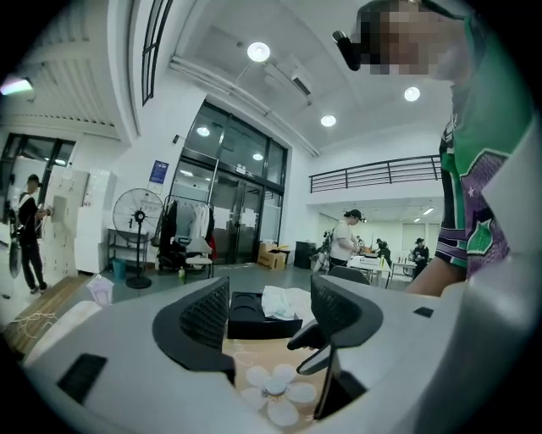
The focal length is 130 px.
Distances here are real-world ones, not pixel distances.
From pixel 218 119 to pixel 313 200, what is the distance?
466.5 centimetres

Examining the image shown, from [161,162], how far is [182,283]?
7.955 feet

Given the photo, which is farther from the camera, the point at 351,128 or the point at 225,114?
the point at 351,128

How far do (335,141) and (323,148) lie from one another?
661mm

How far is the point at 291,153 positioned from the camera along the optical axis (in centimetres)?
497.4

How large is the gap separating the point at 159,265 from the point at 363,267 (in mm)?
3592

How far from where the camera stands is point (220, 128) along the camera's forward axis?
3.292 meters

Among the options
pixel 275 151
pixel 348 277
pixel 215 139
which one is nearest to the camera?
pixel 348 277

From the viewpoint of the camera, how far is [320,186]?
17.255 feet

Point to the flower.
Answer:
[275, 395]

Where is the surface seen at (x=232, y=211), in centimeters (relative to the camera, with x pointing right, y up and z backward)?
(-108.5, 11.2, -357.5)

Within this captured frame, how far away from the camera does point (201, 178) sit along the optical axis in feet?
9.760

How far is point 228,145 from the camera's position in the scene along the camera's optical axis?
3.506m

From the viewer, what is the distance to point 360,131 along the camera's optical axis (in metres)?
4.159

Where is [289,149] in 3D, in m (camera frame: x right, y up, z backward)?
(0.802, 2.811, -5.082)

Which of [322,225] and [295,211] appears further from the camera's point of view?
[322,225]

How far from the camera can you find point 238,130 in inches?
146.10

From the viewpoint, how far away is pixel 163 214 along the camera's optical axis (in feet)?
6.905
